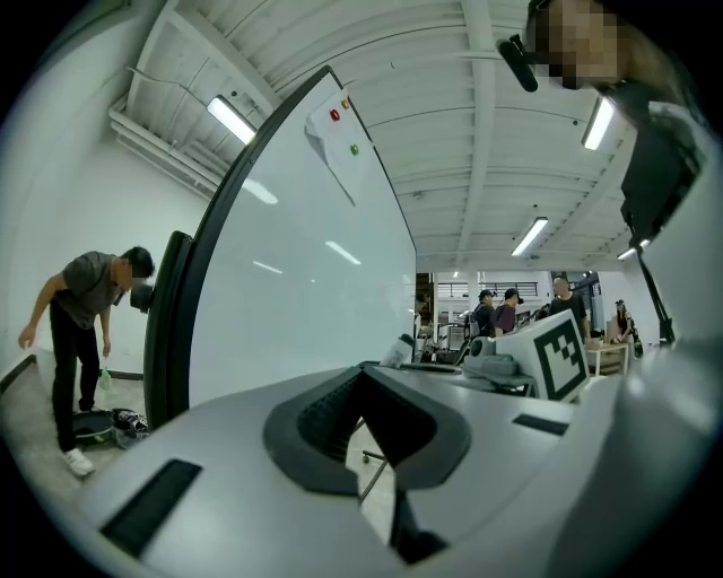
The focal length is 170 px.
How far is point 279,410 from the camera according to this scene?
0.057 meters

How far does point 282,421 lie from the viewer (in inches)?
1.99

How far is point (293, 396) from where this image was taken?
0.222 ft

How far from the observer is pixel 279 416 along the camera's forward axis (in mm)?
53

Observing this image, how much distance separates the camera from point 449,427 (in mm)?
47
